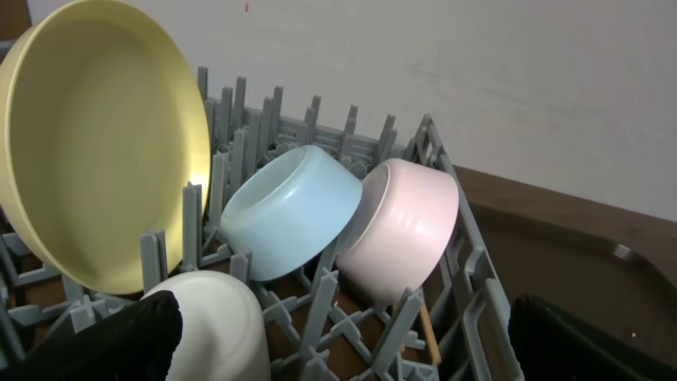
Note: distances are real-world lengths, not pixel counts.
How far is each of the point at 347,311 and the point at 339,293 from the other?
0.74 inches

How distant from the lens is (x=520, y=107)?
0.565m

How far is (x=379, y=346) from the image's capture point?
23.7cm

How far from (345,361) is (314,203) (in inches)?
4.68

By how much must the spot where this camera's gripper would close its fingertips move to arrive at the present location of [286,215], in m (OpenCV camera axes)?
(-0.036, -0.018, 0.133)

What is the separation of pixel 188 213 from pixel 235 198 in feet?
0.140

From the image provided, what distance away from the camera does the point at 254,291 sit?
282 millimetres

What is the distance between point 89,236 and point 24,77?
0.318ft

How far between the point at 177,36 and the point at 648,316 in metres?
0.741

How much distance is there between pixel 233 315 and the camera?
149 mm

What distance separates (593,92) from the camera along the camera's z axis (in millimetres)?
545

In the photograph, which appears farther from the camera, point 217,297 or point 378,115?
point 378,115

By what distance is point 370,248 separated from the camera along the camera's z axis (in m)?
0.239

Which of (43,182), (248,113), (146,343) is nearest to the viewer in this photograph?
(146,343)

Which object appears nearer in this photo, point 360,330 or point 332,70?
point 360,330

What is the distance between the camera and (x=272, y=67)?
0.562 m

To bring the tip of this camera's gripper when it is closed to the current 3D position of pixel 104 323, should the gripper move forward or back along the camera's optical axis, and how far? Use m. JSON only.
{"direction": "back", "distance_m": 0.021}

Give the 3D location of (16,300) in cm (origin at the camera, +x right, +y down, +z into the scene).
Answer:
(-22.0, 7.4, 23.1)

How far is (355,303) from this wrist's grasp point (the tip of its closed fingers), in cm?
21.4

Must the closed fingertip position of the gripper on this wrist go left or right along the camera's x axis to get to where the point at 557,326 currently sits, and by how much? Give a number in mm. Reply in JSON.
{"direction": "right", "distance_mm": 47}

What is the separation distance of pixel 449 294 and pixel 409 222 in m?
0.081

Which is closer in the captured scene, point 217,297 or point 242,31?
point 217,297

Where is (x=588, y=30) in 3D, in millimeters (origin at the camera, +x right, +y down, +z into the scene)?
(367, -239, 504)

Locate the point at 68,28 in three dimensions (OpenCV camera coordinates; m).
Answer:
(-0.144, -0.086, 0.179)

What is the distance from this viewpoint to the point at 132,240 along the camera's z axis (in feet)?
0.808

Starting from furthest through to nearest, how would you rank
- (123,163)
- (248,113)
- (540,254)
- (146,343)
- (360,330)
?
(248,113) > (540,254) > (360,330) > (123,163) > (146,343)

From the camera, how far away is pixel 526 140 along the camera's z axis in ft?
1.943
